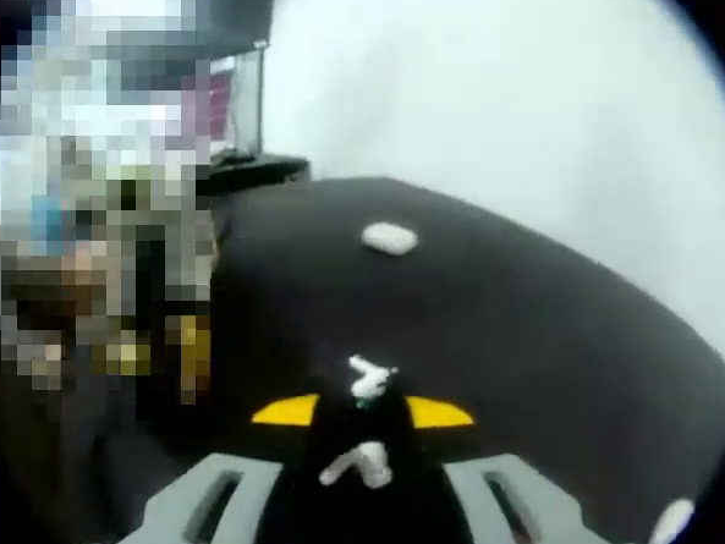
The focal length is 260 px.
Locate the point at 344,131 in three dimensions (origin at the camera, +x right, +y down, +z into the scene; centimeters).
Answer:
(-7.1, -54.3, 89.0)

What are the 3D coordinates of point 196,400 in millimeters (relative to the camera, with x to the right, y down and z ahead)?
(-98, 75, 115)

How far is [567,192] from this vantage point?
0.331 metres

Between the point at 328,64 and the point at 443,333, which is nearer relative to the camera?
the point at 443,333

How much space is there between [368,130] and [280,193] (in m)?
0.421

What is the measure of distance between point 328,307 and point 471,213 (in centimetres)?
38.4

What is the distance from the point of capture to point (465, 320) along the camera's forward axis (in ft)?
0.625

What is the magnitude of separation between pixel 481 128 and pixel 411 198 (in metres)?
0.226

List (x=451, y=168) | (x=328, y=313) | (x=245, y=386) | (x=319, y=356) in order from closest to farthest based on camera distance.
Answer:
(x=245, y=386) < (x=319, y=356) < (x=328, y=313) < (x=451, y=168)

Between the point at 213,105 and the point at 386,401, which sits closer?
the point at 386,401

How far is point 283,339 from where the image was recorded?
170 millimetres

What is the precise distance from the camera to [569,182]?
322 millimetres

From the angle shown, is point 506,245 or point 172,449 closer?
point 172,449

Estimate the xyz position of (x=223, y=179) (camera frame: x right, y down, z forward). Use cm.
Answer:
(-69.9, -47.3, 110.6)

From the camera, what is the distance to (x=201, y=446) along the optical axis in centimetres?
9.2

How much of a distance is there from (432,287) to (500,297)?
69mm

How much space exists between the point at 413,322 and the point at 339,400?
85 millimetres

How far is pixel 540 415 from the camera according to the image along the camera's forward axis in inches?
4.32

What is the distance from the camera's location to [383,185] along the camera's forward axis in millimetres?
643

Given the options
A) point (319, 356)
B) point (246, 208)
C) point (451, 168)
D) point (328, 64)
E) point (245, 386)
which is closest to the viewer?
point (245, 386)

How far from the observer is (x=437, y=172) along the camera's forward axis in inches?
23.74

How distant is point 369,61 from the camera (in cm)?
64.1

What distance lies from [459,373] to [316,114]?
122.1 cm
